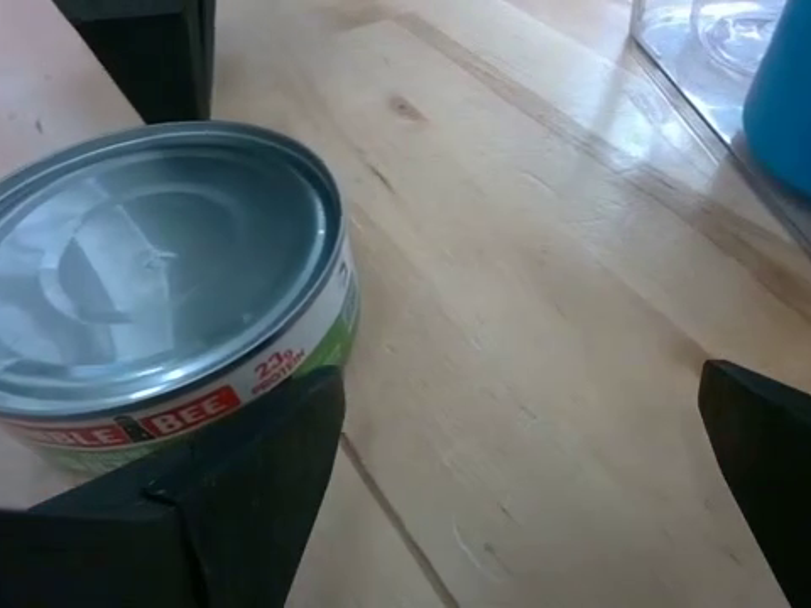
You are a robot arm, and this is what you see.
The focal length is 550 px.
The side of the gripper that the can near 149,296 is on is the left.
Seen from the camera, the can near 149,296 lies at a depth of 10.9cm.
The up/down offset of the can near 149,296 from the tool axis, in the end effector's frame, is 1.9cm up.
